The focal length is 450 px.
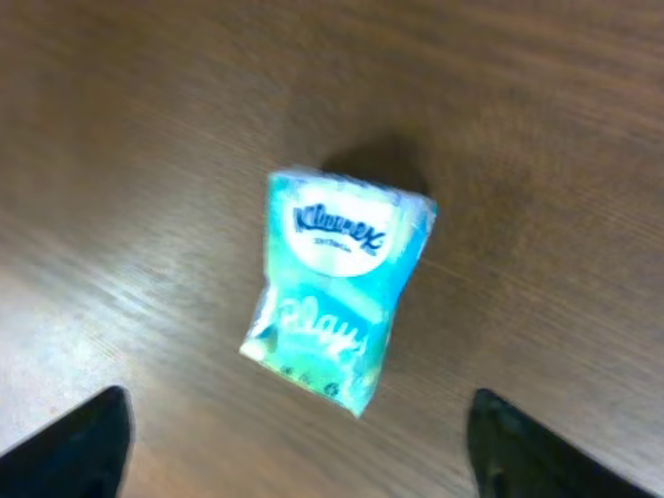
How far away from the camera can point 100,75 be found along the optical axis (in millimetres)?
197

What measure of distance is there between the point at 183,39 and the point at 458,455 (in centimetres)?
19.8

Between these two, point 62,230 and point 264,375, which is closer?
point 264,375

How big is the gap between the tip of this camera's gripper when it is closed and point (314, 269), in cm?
5.5

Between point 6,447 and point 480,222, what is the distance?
12.63 inches

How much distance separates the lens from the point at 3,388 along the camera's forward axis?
26.5cm

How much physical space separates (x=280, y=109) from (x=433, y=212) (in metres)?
0.074

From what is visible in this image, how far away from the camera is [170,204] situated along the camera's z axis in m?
0.197

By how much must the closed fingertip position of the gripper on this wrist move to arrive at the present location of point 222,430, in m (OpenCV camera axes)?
(-0.045, 0.053, 0.116)

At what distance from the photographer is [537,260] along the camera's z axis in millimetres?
152

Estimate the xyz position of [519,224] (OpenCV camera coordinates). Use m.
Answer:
(0.061, -0.008, 0.152)

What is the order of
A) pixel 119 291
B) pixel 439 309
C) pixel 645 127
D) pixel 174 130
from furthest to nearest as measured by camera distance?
pixel 119 291 > pixel 174 130 > pixel 439 309 > pixel 645 127

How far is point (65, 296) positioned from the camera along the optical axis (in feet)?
0.757

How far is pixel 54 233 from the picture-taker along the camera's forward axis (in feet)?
0.739

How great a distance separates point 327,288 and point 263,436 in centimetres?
10.1

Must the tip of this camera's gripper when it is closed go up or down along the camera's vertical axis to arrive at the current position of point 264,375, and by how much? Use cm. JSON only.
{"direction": "down", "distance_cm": 2.1}

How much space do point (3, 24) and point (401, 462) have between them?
0.915ft

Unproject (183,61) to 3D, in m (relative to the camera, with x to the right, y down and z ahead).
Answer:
(-0.062, -0.078, 0.182)

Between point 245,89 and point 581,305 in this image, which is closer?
point 581,305

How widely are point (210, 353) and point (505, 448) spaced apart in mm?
152

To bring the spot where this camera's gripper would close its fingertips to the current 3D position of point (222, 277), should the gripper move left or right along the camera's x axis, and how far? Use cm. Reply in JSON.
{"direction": "left", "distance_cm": 4.1}

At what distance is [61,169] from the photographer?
0.706 feet

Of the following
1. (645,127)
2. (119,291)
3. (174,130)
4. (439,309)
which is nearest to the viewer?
(645,127)

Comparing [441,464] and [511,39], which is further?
[441,464]

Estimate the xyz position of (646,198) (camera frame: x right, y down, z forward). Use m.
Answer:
(0.093, -0.015, 0.139)

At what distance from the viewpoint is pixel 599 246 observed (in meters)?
0.146

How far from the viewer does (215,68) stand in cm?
17.7
